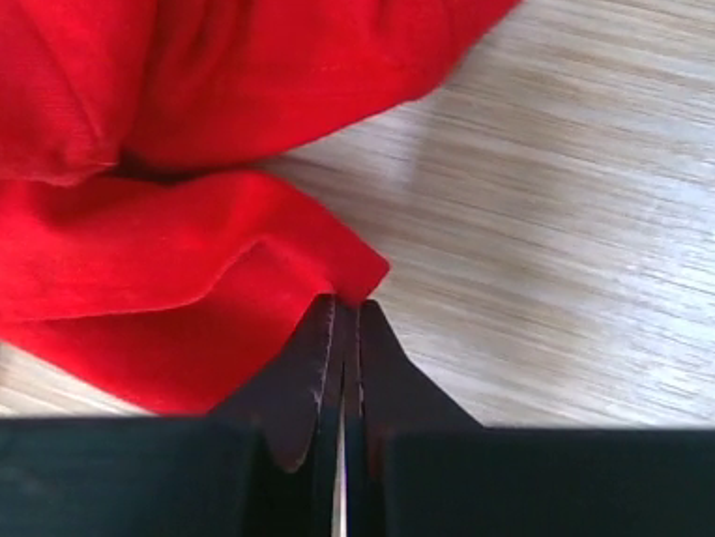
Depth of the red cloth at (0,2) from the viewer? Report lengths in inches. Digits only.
4.2
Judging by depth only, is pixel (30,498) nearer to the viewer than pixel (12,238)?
yep
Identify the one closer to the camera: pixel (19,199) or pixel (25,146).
pixel (25,146)
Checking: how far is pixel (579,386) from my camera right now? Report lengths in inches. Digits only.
6.4
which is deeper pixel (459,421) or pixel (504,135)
pixel (504,135)
